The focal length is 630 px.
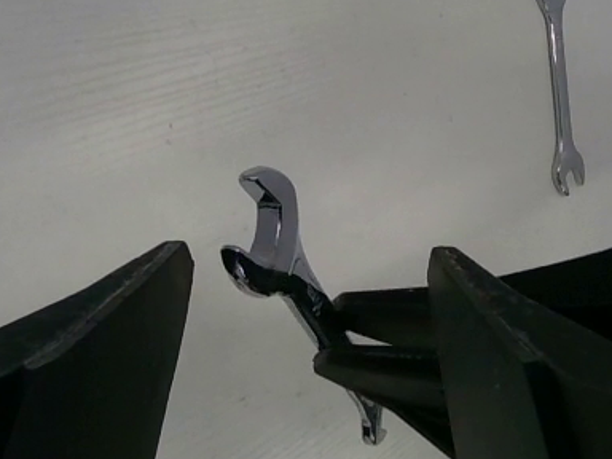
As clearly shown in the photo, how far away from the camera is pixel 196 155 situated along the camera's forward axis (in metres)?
0.309

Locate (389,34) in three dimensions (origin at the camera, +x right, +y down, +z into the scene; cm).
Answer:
(5.1, -11.9, 37.0)

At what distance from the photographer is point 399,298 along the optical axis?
17.7cm

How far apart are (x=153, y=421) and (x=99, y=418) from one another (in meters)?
0.029

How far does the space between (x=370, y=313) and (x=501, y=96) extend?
0.984 ft

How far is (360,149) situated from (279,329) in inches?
4.44

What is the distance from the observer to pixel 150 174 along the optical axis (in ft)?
0.973

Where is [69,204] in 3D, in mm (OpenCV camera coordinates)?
(-104, -11, 278)

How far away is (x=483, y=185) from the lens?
422 millimetres

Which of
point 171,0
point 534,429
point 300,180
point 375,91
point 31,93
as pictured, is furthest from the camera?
point 375,91

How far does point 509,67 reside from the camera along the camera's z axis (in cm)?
43.1

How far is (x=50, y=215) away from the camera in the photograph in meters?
0.274

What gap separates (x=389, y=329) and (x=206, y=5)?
20.0 cm

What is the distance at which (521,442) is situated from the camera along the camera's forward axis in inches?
3.18

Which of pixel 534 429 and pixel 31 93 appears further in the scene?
pixel 31 93

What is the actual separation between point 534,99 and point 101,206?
32.0 cm

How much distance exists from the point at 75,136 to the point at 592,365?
0.250 metres

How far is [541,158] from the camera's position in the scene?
0.456m

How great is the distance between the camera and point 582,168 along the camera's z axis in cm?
48.3

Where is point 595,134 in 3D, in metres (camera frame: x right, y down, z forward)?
(0.236, -0.077, 0.492)

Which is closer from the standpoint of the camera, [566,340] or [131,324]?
[566,340]

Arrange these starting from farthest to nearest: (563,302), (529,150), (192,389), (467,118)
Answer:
(529,150) > (467,118) > (192,389) > (563,302)

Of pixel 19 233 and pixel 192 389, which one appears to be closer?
pixel 19 233
